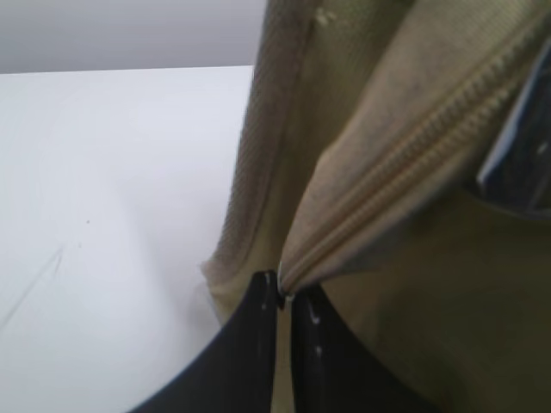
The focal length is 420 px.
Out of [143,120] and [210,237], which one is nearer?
[210,237]

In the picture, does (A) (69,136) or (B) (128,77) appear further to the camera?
(B) (128,77)

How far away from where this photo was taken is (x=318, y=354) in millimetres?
78

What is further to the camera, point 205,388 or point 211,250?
point 211,250

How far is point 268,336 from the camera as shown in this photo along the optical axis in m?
0.09

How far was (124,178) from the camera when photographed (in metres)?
0.24

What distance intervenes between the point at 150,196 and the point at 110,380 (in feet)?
0.34

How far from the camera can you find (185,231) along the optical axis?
0.22 meters

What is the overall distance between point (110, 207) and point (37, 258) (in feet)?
0.14

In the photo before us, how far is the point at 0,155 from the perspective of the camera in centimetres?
24.0

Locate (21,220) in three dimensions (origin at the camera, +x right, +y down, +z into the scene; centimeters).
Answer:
(-12.2, 1.4, 20.6)

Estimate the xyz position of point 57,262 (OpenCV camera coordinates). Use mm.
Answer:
(-97, 31, 190)

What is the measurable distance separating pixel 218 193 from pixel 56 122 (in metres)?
0.12

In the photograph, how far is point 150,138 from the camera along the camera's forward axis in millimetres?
278

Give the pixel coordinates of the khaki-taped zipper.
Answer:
(404, 172)

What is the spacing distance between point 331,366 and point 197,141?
228 mm

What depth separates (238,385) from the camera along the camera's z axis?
68 millimetres

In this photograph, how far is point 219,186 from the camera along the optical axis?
25.0 centimetres
